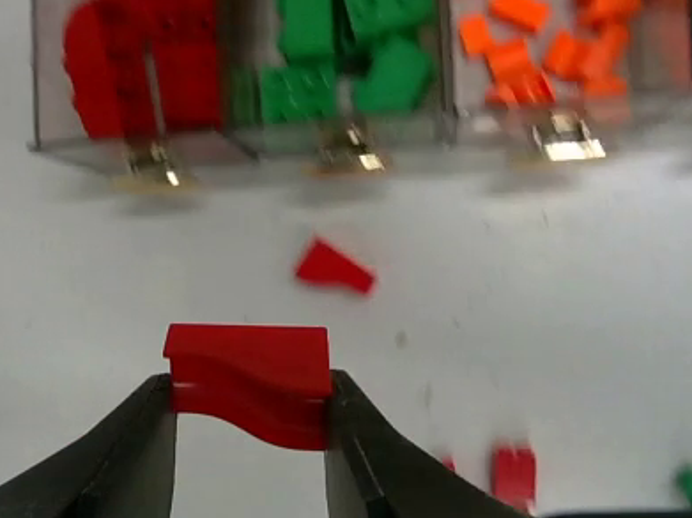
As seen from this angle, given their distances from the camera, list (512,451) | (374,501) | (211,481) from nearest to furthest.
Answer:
1. (374,501)
2. (512,451)
3. (211,481)

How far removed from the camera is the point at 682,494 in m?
0.29

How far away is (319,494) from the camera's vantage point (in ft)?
1.02

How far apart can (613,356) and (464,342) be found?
0.198 feet

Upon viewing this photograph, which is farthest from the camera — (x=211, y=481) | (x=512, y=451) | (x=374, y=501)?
(x=211, y=481)

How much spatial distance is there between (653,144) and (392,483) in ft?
0.84

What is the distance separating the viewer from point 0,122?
33.6 centimetres

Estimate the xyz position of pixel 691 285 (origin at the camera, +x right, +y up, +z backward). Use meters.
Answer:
(0.139, -0.011, -0.297)

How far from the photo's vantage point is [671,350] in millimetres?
297

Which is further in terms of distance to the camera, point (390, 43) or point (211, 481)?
point (211, 481)

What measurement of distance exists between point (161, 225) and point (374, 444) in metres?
0.24

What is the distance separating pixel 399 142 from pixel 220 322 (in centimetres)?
11.7

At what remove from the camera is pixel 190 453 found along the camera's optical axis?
1.048ft

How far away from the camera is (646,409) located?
0.30 meters

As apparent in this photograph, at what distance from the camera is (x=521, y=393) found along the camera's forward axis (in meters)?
0.30

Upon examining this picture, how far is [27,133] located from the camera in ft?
1.10

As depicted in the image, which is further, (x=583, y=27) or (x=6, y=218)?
(x=6, y=218)

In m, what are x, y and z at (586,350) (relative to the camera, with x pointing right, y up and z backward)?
(0.100, -0.039, -0.301)

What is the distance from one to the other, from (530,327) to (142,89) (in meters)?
0.19

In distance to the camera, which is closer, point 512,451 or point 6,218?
point 512,451

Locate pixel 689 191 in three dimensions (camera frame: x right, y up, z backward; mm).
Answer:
(138, 27, -299)

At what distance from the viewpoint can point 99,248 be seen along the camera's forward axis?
0.33 metres

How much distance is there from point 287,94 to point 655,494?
226 mm
